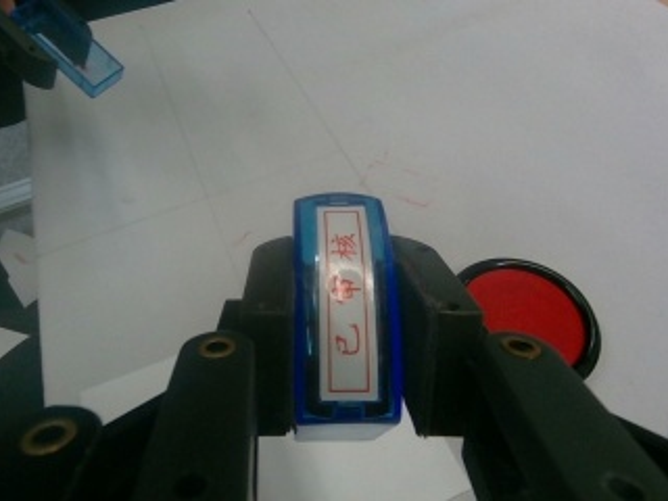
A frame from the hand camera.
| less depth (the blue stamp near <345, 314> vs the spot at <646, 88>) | The blue stamp near <345, 314> |
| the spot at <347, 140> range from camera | 30 cm |
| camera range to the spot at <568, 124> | 31 cm |
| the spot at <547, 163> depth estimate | 29 cm |
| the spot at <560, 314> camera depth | 22 cm |
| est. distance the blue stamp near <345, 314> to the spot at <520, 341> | 3 cm |
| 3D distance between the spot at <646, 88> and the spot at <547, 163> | 11 cm |
